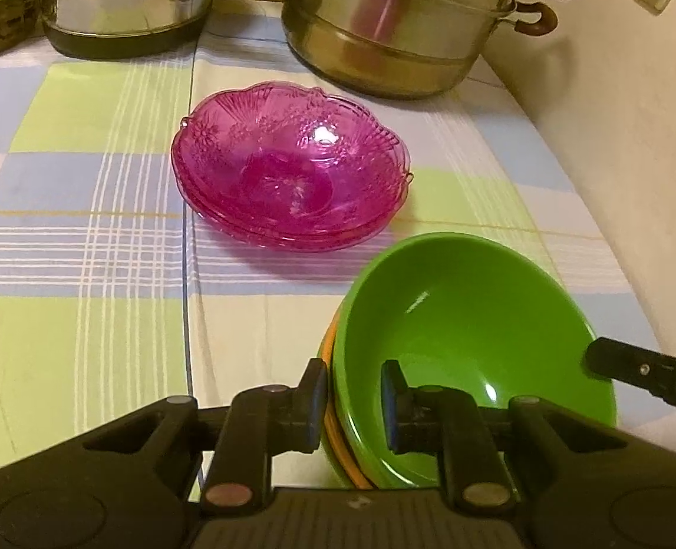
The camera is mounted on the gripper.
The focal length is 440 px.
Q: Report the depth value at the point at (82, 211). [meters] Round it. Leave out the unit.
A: 0.30
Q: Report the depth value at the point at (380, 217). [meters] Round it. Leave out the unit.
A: 0.32
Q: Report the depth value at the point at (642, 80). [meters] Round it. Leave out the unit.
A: 0.39
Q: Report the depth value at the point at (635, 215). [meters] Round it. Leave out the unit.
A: 0.43
